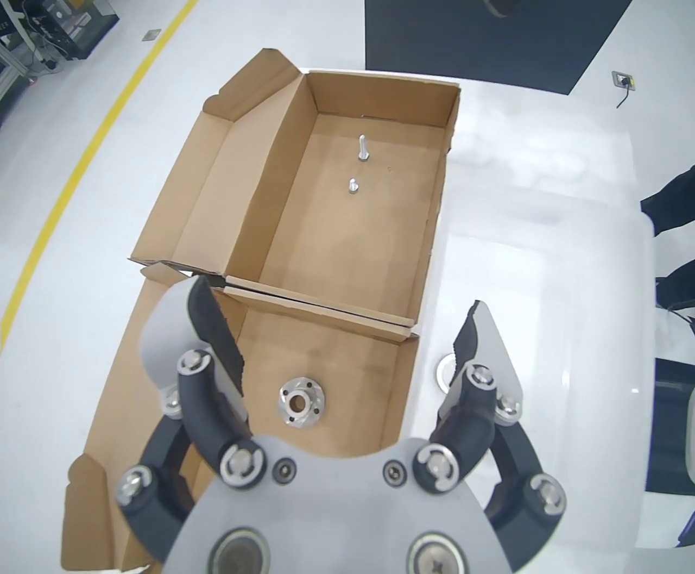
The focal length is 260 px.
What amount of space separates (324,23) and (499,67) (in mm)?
1315

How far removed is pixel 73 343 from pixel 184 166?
1247 millimetres

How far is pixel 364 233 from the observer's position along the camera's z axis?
0.35m

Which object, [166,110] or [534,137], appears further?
[166,110]

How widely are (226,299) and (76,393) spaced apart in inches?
53.09

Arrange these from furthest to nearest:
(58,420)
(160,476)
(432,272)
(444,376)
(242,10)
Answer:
(242,10)
(58,420)
(432,272)
(444,376)
(160,476)

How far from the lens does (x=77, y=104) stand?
60.84 inches

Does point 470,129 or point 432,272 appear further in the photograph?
point 470,129

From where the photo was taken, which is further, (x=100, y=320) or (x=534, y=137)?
(x=100, y=320)

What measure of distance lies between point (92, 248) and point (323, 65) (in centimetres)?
158.3

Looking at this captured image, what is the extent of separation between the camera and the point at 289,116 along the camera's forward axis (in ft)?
1.13

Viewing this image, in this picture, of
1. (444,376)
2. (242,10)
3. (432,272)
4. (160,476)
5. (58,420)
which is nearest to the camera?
(160,476)

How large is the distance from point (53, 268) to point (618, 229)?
2041mm

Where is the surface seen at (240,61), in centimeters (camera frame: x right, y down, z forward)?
(-59.8, -139.3, 149.7)

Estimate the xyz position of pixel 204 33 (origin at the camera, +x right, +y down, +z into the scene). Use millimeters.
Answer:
(-898, -1724, 1605)

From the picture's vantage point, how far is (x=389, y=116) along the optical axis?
386mm

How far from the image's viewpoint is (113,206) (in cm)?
129.0

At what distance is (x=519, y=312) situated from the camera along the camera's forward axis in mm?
305

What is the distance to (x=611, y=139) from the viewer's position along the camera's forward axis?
35.2 cm

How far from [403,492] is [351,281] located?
0.29 metres

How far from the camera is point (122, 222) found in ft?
4.14

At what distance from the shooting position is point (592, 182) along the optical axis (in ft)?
1.11

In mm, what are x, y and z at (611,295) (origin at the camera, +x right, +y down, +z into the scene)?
(336, 6, 298)
